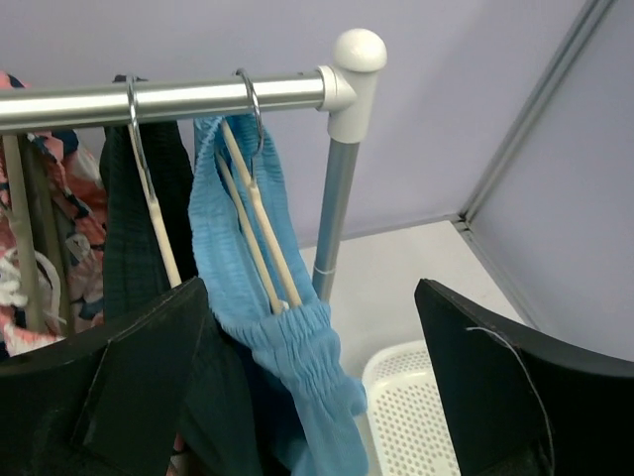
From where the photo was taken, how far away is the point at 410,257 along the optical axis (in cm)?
86.9

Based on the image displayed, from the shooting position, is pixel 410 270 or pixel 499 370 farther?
pixel 410 270

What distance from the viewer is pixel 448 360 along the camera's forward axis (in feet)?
0.387

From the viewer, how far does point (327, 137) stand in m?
0.665

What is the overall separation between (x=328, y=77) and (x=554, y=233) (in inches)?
29.73

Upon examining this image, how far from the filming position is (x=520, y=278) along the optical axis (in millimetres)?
887

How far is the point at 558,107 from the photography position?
2.387 feet

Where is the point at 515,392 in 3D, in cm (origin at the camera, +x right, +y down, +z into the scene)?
(4.1, 3.1, 7.9)

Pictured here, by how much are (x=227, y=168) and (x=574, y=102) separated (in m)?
0.695

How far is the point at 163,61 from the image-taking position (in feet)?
1.584

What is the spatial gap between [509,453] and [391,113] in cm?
65.4

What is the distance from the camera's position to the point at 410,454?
0.599 metres

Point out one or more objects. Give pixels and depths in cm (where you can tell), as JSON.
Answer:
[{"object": "light blue shorts", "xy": [297, 347]}, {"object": "rail", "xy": [178, 99], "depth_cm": 18.6}, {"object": "hanger", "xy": [265, 229]}]

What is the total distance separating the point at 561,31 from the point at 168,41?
2.104ft

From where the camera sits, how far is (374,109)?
2.141 ft

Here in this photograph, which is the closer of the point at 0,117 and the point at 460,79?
the point at 0,117

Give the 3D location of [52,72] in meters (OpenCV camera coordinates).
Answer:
(-0.313, -0.198, 0.448)

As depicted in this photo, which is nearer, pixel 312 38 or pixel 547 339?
pixel 547 339
